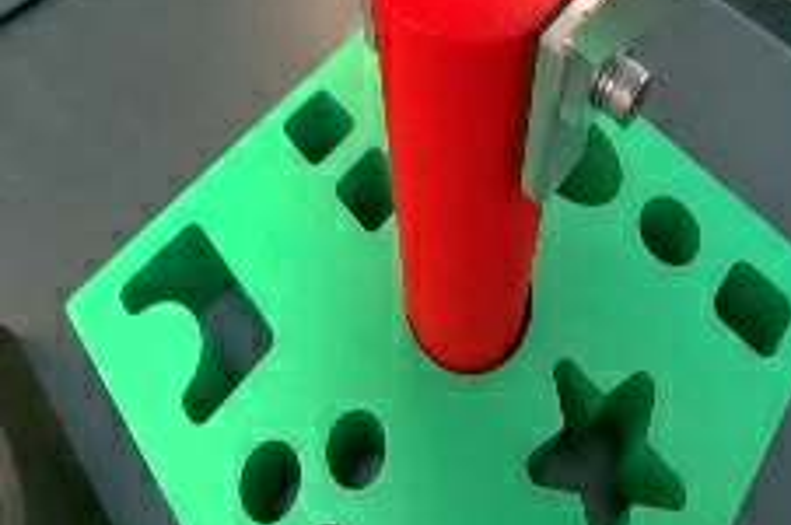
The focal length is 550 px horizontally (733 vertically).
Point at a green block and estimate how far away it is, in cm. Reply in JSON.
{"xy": [253, 341], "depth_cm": 26.5}
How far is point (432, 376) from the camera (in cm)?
21.0
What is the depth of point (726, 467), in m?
0.20
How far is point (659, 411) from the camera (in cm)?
20.4
